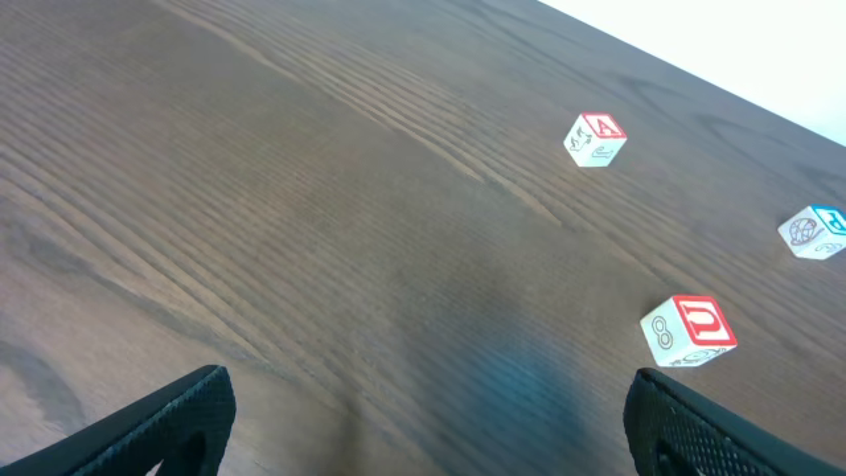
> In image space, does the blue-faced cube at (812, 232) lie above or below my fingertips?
Above
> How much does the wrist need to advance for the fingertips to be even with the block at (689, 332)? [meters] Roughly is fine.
0.11 m
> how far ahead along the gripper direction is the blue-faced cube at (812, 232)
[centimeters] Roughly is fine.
23 cm
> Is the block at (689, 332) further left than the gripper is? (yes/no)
No
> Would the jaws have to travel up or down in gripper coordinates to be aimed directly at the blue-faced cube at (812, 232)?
Down
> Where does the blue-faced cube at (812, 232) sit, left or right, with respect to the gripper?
Right
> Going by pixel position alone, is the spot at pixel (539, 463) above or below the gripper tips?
Below
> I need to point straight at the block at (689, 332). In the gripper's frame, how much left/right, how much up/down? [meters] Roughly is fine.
Right: 0.14 m, then down: 0.07 m
